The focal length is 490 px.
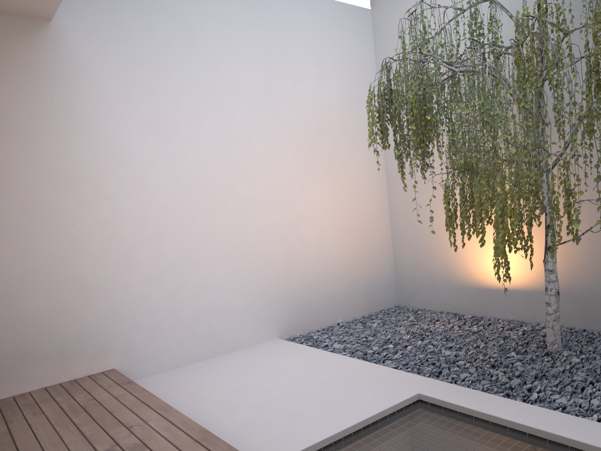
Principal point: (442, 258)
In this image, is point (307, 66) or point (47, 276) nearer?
point (47, 276)

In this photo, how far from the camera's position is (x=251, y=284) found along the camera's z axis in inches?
173

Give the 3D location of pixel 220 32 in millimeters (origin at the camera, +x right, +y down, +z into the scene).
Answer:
(-1872, -1901, 4136)

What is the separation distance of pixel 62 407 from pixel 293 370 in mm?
1367

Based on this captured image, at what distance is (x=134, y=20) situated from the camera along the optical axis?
3.68 m

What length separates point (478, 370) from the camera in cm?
332

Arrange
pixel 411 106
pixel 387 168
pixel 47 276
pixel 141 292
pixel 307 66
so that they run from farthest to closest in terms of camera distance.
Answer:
pixel 387 168 > pixel 307 66 > pixel 141 292 > pixel 47 276 > pixel 411 106

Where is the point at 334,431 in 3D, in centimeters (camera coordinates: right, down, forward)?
(-53, 90, 258)

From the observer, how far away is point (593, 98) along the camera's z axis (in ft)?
11.0

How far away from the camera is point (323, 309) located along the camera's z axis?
194 inches

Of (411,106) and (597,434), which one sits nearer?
(597,434)

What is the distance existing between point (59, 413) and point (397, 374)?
1.98 m

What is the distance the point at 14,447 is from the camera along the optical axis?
2.44 m

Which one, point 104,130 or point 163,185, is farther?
point 163,185

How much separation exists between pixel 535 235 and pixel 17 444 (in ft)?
11.8

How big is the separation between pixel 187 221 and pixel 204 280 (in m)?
0.51

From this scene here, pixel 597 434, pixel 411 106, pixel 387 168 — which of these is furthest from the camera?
pixel 387 168

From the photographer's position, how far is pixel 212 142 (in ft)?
13.5

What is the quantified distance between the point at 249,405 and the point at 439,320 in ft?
7.09

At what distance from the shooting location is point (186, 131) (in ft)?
13.0

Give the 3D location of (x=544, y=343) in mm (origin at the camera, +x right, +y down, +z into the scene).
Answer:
(811, 643, 3736)

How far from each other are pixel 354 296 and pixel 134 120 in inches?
99.3

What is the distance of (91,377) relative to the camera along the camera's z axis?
11.4 ft
